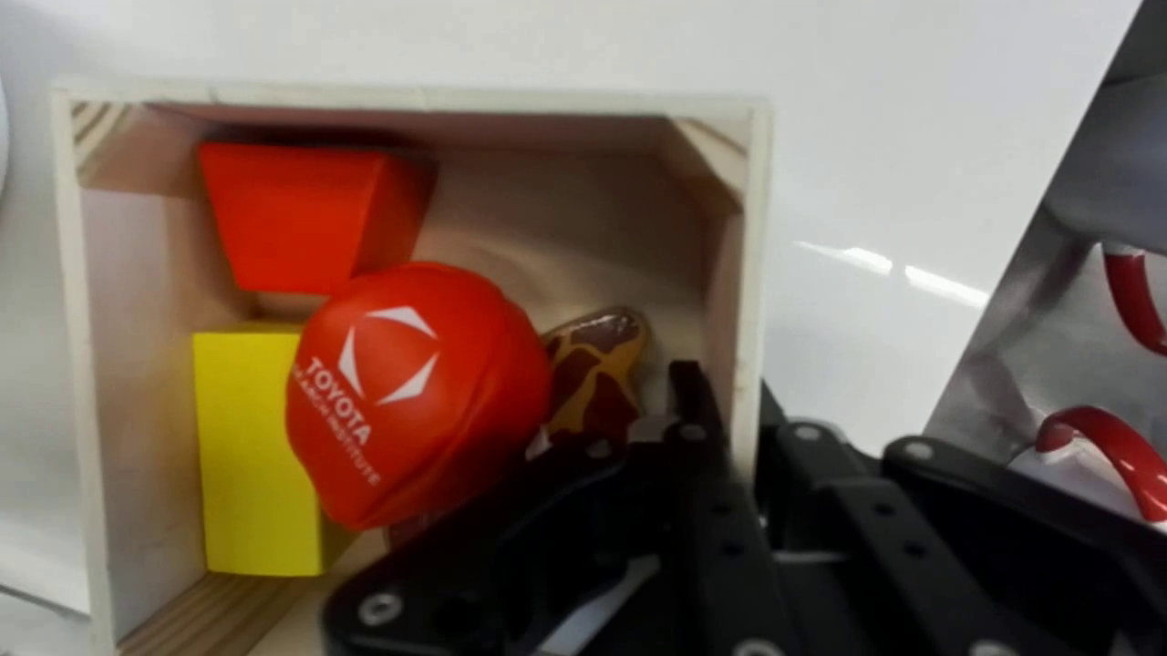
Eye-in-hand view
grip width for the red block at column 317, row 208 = 3 cm.
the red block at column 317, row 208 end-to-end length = 5 cm.
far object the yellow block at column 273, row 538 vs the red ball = The yellow block.
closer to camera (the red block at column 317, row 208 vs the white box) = The red block.
